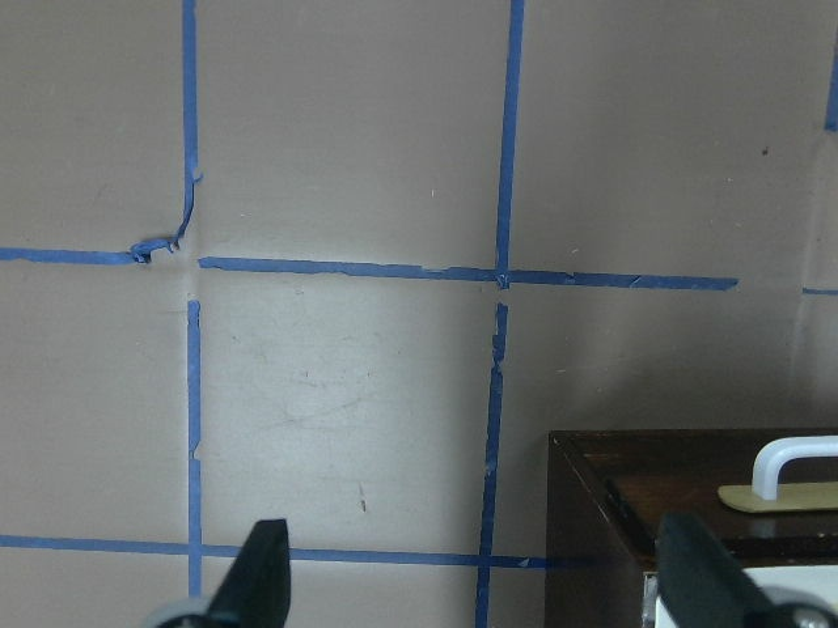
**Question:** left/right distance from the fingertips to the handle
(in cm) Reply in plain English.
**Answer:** 18.8 cm to the right to line up with the handle.

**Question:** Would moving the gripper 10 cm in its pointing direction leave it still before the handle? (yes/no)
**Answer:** yes

